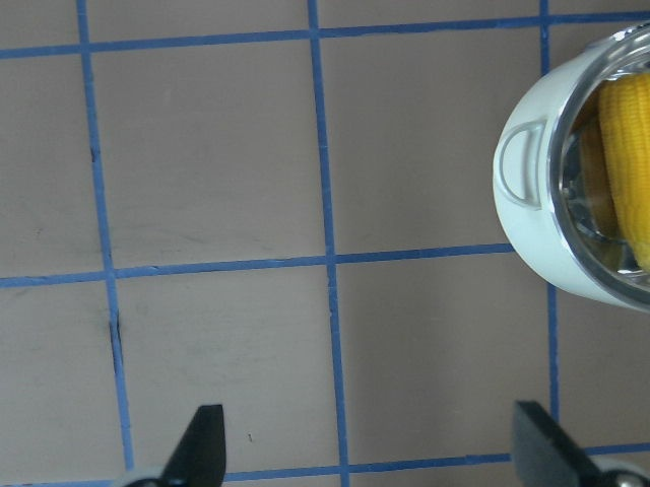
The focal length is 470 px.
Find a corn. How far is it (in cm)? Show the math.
Pixel: (624, 100)
Edge pixels: (624, 76), (624, 237)
Span in pixels = 237 - 76 = 161 px
Physical span ~ 14.8 cm
Distance from the camera = focal length * physical span / span in pixels = 470 * 14.8 / 161 = 43.2 cm
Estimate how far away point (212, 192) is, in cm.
50.3
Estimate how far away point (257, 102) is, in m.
0.496
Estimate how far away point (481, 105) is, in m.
0.500
